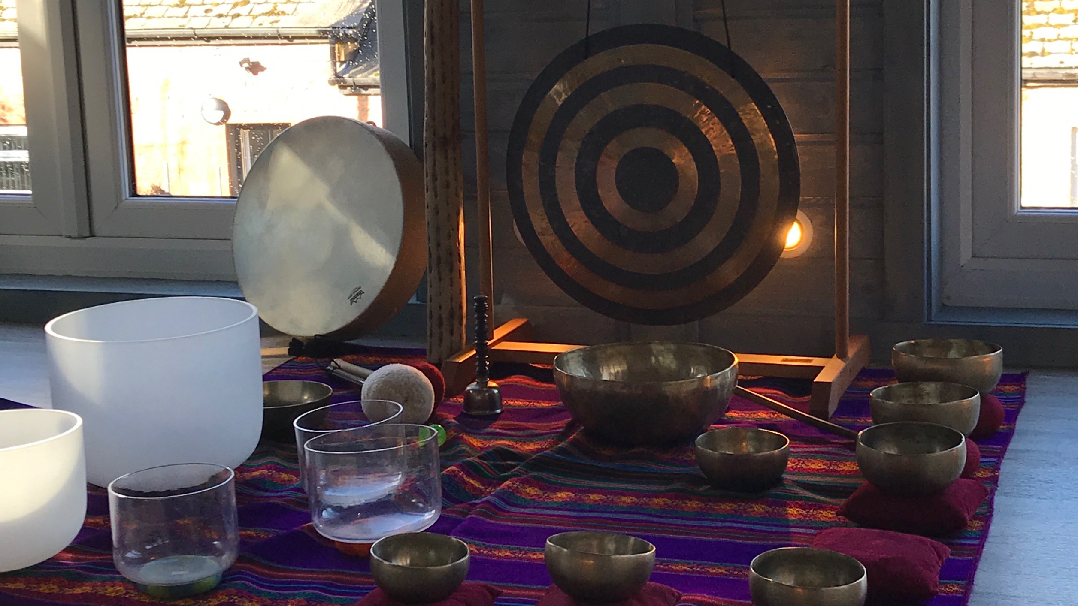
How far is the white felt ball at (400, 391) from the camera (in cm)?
189.2
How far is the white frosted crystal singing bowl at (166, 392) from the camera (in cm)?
159.2
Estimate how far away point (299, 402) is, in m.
1.98
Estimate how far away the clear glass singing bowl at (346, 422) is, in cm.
172.4
